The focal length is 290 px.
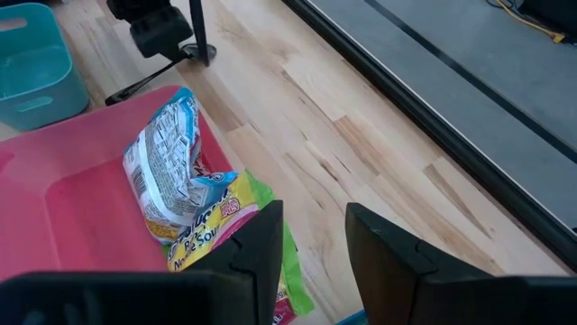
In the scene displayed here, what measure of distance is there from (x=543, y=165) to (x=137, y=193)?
6.186ft

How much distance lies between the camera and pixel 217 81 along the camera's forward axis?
40.6cm

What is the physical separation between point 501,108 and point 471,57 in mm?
428

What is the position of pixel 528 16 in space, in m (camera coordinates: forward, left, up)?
(2.157, -1.782, 1.090)

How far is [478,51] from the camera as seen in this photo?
1920 millimetres

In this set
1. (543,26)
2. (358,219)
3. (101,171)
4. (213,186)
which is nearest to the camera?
(358,219)

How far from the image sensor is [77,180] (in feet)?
1.039

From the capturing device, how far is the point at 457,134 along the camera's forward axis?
0.374 m

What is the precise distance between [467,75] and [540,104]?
0.435m

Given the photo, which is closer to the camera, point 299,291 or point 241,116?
point 299,291

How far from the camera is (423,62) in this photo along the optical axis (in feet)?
5.943

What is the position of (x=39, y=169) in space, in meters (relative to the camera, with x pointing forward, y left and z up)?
(0.292, 0.249, -0.005)

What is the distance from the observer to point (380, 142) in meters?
0.378

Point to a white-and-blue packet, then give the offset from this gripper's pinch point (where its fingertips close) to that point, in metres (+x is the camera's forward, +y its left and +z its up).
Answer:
[161,171], offset (0.152, 0.123, 0.011)

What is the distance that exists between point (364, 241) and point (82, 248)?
30.5cm

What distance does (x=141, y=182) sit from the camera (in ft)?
0.893

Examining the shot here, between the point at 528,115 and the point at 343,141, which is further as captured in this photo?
the point at 528,115

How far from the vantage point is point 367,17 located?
1.996 meters
